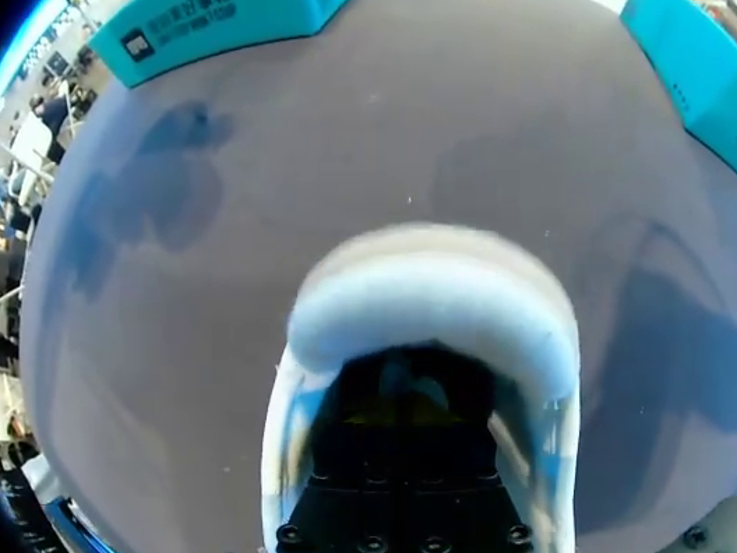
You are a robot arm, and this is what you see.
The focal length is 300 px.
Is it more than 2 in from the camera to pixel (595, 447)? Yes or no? Yes
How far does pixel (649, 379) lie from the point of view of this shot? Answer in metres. Around 0.112 m
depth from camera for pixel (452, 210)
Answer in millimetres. Around 155 mm
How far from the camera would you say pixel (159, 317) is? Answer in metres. Around 0.170 m
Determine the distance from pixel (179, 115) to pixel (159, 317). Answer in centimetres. Around 20.0 cm
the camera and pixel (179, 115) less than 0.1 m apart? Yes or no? No
